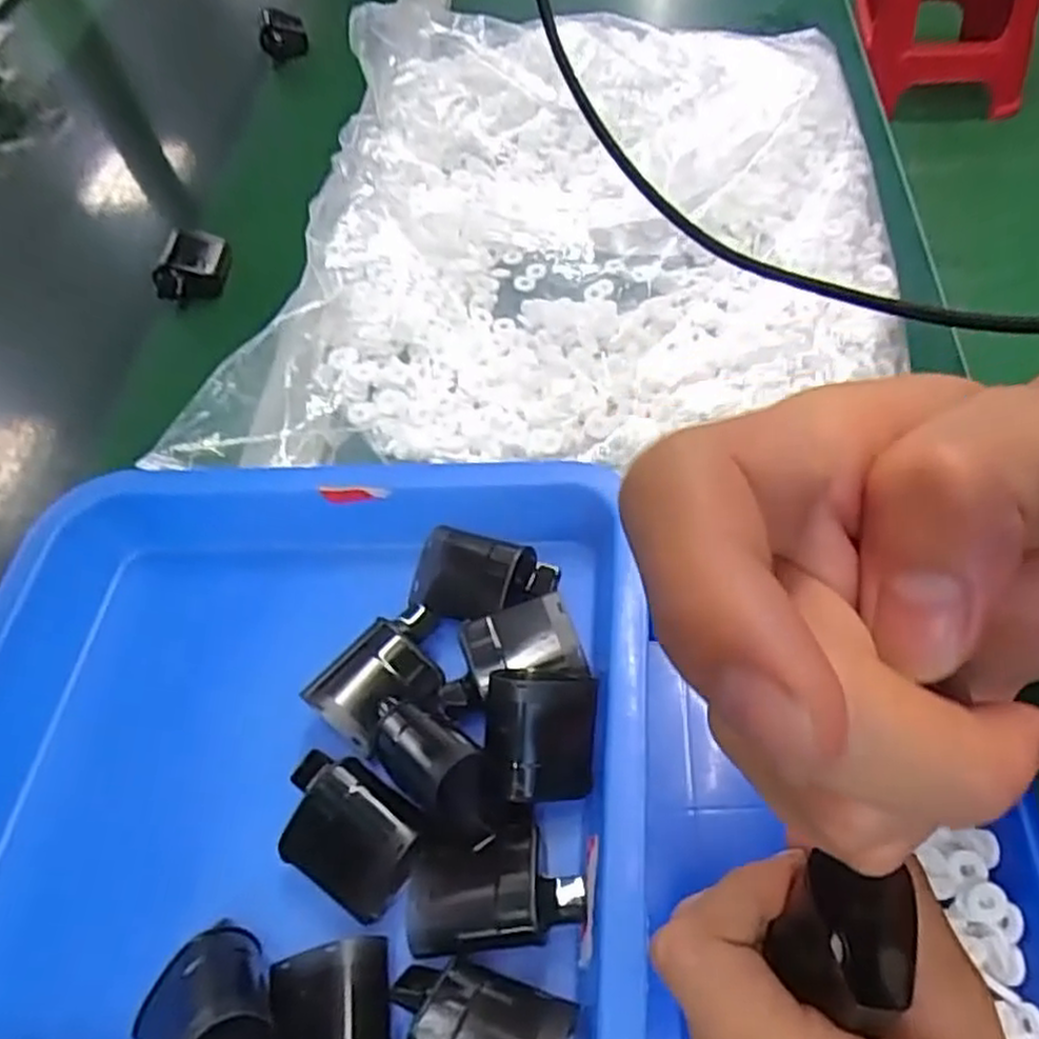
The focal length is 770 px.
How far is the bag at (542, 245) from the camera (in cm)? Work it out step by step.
Edge pixels: (219, 365), (905, 365)
True span ≈ 41.3 cm
Span in the image = 905 - 219 = 686 px
Distance = focal length * true span / span in the image = 770 * 41.3 / 686 = 46.4 cm
